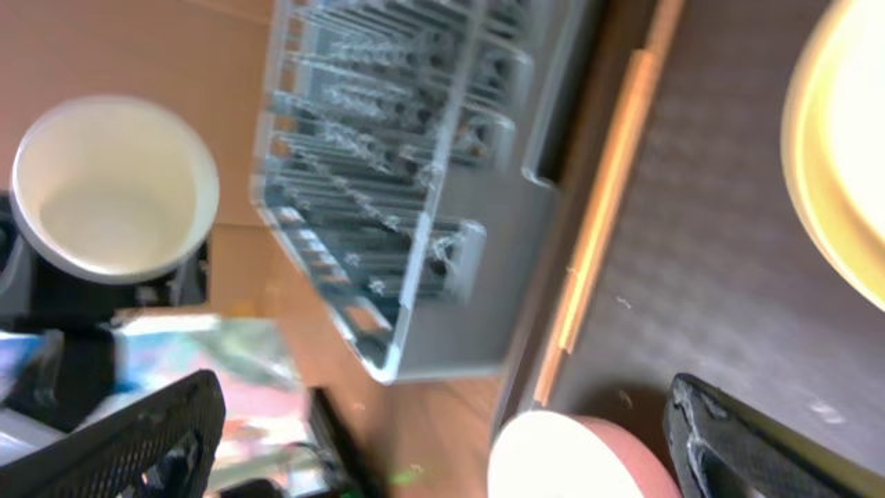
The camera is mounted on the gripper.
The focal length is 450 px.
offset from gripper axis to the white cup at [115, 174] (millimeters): left 161 / up 12
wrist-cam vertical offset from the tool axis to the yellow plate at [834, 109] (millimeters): up 46
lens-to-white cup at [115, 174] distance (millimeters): 220
